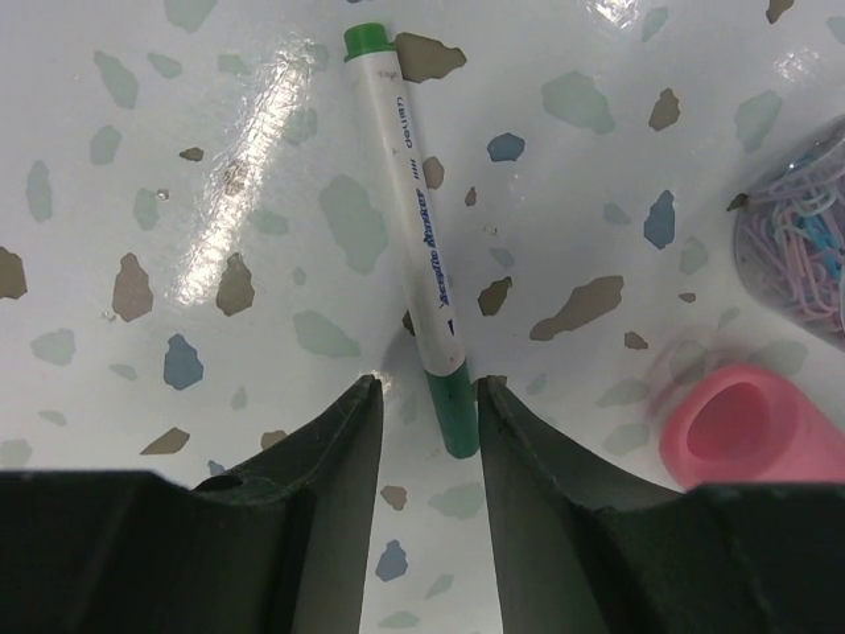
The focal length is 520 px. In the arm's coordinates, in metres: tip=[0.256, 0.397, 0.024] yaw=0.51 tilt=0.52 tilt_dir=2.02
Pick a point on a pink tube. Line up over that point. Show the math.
Pink tube: at (750, 425)
Going straight down, the gripper lands at: (427, 377)
Error right in the image: about 0.085 m
Error up in the image: about -0.004 m
Image right, in the arm's axes = (cos(yaw), sin(yaw)) = (cos(0.51), sin(0.51)) = (0.873, 0.488)
Image up, in the arm's axes = (-sin(yaw), cos(yaw)) = (-0.488, 0.873)
Move = error right * image right + error up * image up = 0.085 * (0.873, 0.488) + (-0.004) * (-0.488, 0.873) = (0.076, 0.038) m
Goal = tip + move = (0.256, 0.397) + (0.076, 0.038) = (0.332, 0.435) m
Length of the move = sqrt(0.076^2 + 0.038^2) = 0.085 m
Lined up before the move (within 0.02 m)? 0.085 >= 0.02, so no
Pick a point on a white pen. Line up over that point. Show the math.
White pen: at (407, 225)
Going straight down, the gripper lands at: (427, 377)
Error right in the image: about -0.006 m
Error up in the image: about 0.045 m
Image right, in the arm's axes = (cos(yaw), sin(yaw)) = (cos(0.51), sin(0.51)) = (0.873, 0.488)
Image up, in the arm's axes = (-sin(yaw), cos(yaw)) = (-0.488, 0.873)
Move = error right * image right + error up * image up = -0.006 * (0.873, 0.488) + 0.045 * (-0.488, 0.873) = (-0.027, 0.036) m
Goal = tip + move = (0.256, 0.397) + (-0.027, 0.036) = (0.229, 0.433) m
Length of the move = sqrt((-0.027)^2 + 0.036^2) = 0.045 m
Lined up before the move (within 0.02 m)? 0.045 >= 0.02, so no
